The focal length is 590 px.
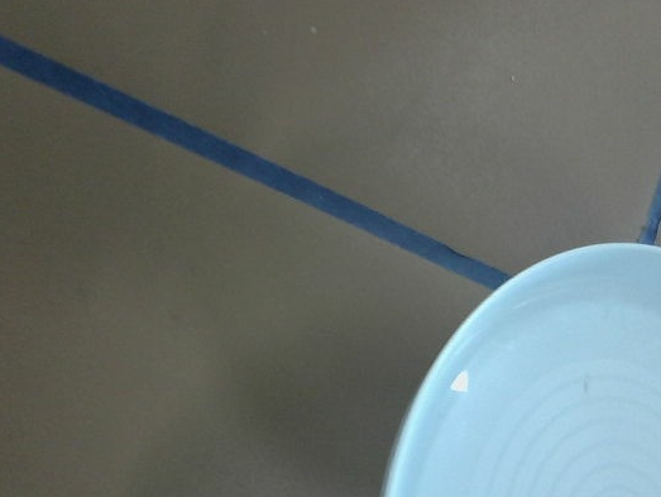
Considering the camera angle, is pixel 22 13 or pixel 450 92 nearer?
pixel 22 13

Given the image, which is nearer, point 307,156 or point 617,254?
point 617,254

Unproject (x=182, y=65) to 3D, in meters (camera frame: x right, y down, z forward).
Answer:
(-0.056, -0.070, 0.226)

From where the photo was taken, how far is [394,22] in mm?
252

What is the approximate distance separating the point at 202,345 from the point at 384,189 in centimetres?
9.9

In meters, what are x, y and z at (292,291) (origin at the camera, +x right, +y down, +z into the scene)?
(-0.015, 0.018, 0.239)

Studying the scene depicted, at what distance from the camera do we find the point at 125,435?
0.722ft

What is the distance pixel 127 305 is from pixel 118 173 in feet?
0.161

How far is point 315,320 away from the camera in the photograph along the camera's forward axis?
0.242 m

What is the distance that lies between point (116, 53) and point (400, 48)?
0.114 meters

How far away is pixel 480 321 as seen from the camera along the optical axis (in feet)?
0.583

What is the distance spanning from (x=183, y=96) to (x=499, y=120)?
13.9cm

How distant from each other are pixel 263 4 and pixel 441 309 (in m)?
0.147

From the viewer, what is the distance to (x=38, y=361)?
0.211 metres

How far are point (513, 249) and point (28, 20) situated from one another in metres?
0.216

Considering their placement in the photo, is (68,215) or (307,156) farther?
(307,156)

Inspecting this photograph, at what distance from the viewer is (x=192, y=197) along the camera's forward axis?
227 millimetres

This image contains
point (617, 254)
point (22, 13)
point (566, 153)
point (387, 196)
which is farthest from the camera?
point (566, 153)

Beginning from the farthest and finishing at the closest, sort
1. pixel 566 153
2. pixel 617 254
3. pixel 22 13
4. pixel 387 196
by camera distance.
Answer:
1. pixel 566 153
2. pixel 387 196
3. pixel 22 13
4. pixel 617 254

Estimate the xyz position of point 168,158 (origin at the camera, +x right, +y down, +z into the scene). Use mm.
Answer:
(-61, -34, 225)

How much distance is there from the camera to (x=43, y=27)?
0.212 meters

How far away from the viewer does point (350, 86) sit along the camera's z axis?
0.246 meters

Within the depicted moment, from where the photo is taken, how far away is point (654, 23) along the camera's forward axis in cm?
29.4
